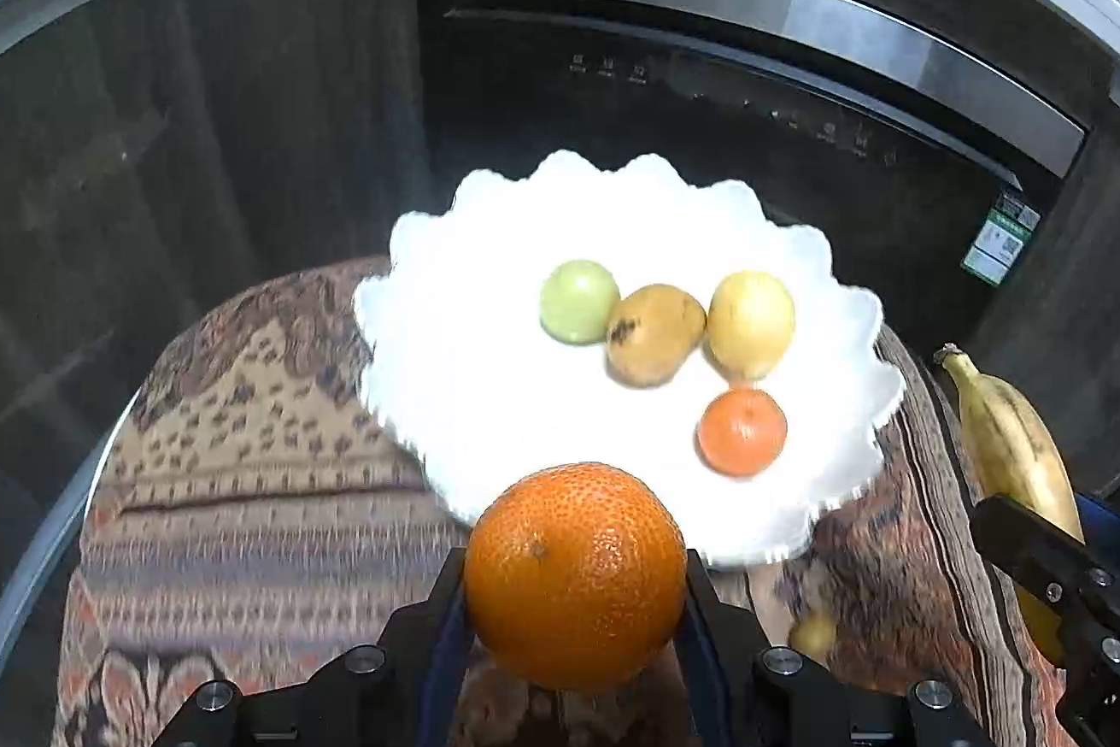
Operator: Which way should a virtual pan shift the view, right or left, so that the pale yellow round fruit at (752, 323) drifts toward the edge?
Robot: left
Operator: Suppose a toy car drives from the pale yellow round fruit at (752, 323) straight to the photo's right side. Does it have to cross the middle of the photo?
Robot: no
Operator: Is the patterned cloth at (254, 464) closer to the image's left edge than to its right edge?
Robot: yes
